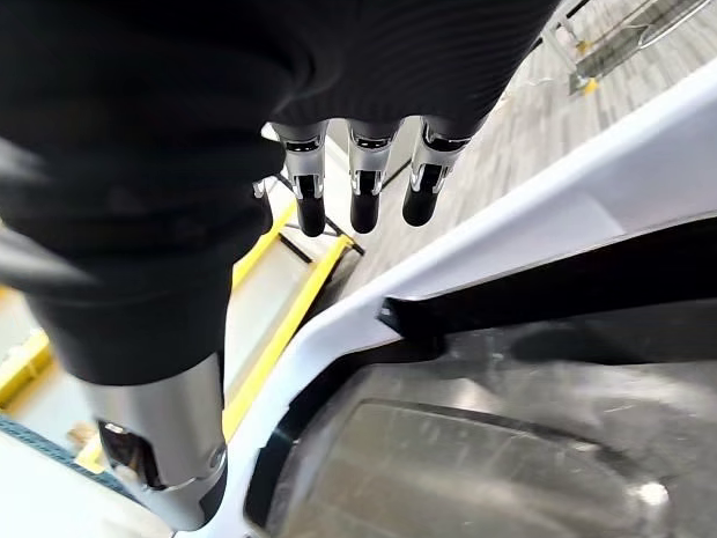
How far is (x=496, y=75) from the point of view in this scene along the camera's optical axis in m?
0.075

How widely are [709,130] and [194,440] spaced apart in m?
0.194

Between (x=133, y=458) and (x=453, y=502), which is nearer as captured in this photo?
(x=133, y=458)

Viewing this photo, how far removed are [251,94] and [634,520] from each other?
5.34 inches

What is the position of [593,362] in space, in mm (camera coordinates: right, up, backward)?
(85, -34, -135)

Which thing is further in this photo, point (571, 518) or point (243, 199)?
point (571, 518)

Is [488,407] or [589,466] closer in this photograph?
[589,466]

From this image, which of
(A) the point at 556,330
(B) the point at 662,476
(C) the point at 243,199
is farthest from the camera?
(A) the point at 556,330

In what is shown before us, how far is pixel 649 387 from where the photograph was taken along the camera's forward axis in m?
0.116

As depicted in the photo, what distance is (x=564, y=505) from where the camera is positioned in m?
0.111

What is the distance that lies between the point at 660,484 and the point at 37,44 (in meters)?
0.155

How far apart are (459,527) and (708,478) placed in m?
0.076

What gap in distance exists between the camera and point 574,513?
0.108 meters

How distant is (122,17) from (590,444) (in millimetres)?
152

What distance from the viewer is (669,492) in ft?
0.316

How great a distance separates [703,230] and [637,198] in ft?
0.182

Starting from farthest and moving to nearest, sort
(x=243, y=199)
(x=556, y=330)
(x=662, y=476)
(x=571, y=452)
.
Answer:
1. (x=556, y=330)
2. (x=571, y=452)
3. (x=662, y=476)
4. (x=243, y=199)

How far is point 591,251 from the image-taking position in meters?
0.129

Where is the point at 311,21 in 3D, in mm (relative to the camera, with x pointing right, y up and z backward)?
(-7, 34, -53)

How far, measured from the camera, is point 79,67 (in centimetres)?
4.0

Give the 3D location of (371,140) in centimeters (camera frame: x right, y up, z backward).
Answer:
(0.5, 4.8, -13.9)

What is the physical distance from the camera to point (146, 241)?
0.052 meters

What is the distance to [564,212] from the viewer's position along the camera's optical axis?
18.0 centimetres
